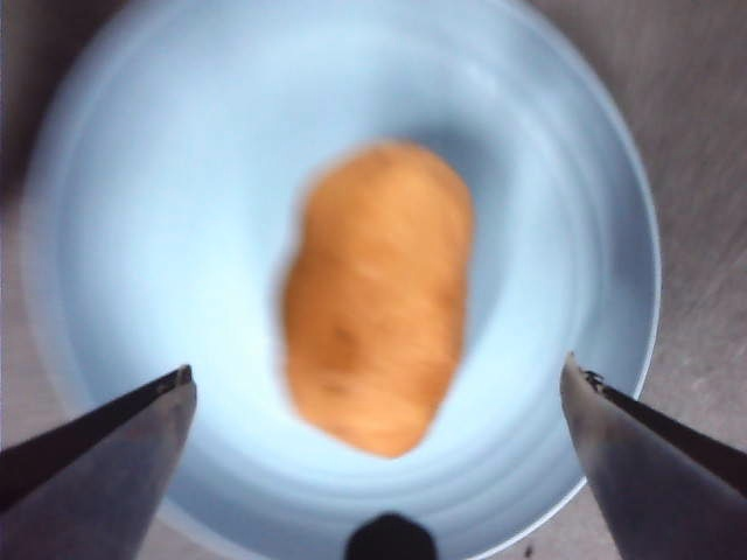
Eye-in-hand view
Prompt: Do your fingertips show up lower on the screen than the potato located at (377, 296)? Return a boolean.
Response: True.

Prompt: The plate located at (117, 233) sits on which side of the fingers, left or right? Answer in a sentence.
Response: Relative to my fingers, the plate located at (117, 233) is on my left.

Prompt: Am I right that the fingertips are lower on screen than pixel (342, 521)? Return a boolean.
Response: False.

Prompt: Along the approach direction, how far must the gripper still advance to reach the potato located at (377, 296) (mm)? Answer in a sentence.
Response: Depth-wise, along the approach, the potato located at (377, 296) lies in front of the fingers by 17 mm.

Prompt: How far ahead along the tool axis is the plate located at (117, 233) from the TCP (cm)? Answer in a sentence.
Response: The fingertips would draw level with the plate located at (117, 233) after a forward move of 6.6 cm.

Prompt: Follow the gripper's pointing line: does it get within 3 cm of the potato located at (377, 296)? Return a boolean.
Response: true

